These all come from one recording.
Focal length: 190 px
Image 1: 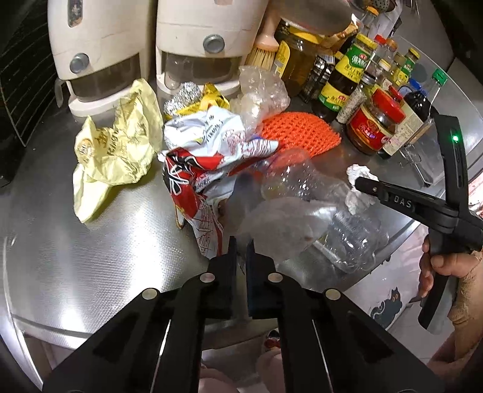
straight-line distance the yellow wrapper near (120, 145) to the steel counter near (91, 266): 0.113m.
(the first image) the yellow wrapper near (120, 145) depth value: 0.140m.
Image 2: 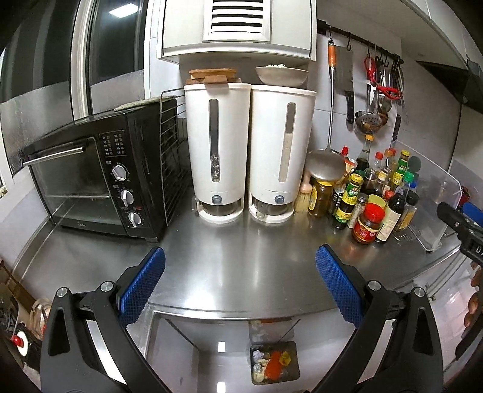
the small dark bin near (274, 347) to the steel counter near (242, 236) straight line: 0.580m.
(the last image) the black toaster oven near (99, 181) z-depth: 0.372m.
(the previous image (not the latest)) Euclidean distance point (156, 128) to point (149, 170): 0.049m.
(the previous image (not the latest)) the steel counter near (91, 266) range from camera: 0.114m.
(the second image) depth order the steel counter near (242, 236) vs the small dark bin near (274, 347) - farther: The small dark bin.
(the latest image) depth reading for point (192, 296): 0.352m.
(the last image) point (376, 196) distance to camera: 0.541m.
